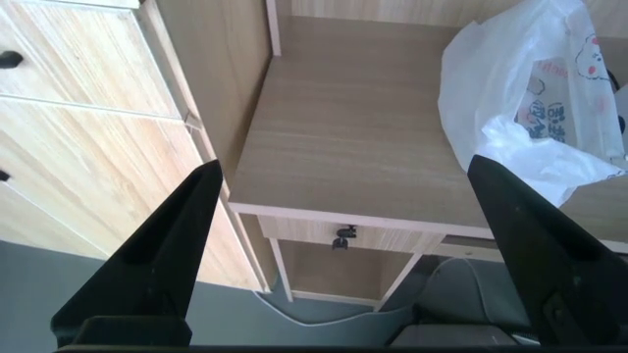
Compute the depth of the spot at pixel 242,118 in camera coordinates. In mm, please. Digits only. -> 533
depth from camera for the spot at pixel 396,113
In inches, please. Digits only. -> 21.2
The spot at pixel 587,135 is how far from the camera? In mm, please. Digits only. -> 461
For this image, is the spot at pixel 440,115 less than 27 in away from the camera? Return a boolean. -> True
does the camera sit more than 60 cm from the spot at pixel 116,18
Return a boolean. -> False
